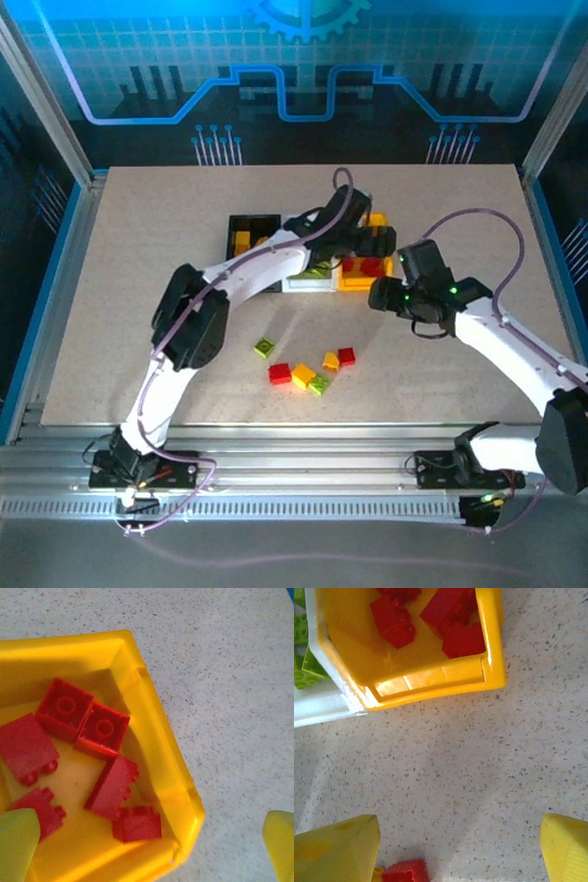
- the red lego near (405, 872) ahead of fingertips along the gripper's axis: 2 inches.
- Euclidean distance to the white container near (301, 713) from fingertips: 8 inches.
- claw alignment to the red lego near (405, 872): 2 inches left and 5 inches down.
